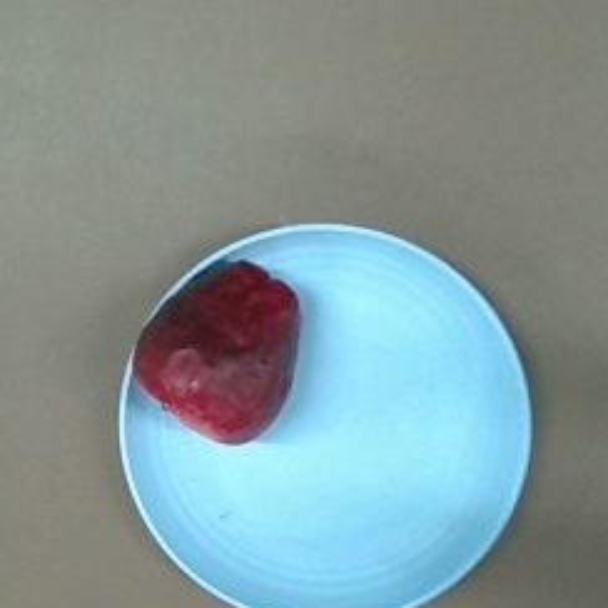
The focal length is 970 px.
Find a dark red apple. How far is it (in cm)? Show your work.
Position in the image: (218, 352)
Edge pixels: (178, 415), (279, 279)
Apparent size = √((279 − 178)² + (415 − 279)²) = 169 px
Actual size ≈ 7.6 cm
Depth = focal length × actual size / apparent size = 970 × 7.6 / 169 = 43.6 cm
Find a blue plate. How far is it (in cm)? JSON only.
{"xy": [335, 522], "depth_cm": 49.6}
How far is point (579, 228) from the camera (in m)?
0.469
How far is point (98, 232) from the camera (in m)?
0.490
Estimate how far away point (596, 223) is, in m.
0.468
